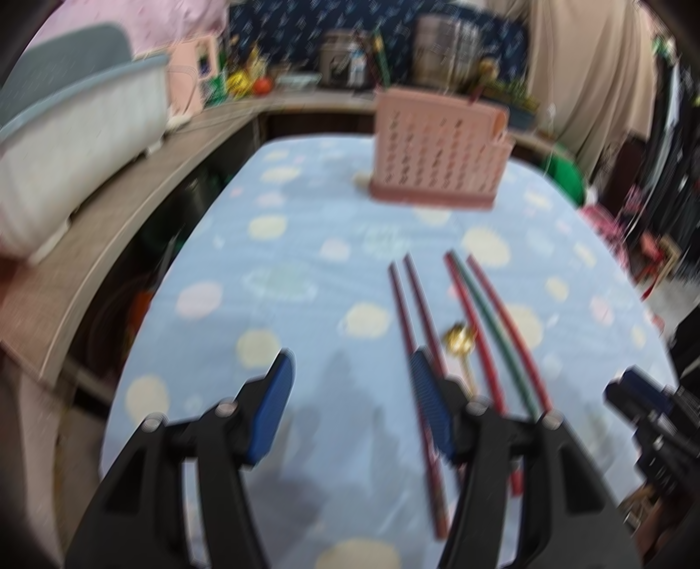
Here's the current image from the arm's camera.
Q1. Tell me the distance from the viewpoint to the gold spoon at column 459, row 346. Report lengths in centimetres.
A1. 19.8 centimeters

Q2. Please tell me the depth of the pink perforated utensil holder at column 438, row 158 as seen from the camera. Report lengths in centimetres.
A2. 29.1 centimeters

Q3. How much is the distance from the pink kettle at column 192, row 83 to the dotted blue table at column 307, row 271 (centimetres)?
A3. 68.9 centimeters

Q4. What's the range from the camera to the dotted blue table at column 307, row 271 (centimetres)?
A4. 25.2 centimeters

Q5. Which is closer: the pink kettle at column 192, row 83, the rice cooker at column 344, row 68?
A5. the pink kettle

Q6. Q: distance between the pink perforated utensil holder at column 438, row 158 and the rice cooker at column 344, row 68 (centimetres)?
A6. 79.2 centimeters

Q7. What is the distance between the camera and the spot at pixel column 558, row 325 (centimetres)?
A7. 21.5 centimeters

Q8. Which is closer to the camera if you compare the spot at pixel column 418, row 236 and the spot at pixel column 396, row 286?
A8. the spot at pixel column 396, row 286

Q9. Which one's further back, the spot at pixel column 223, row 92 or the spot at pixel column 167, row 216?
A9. the spot at pixel column 223, row 92

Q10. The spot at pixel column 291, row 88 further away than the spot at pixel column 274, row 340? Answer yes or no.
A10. yes

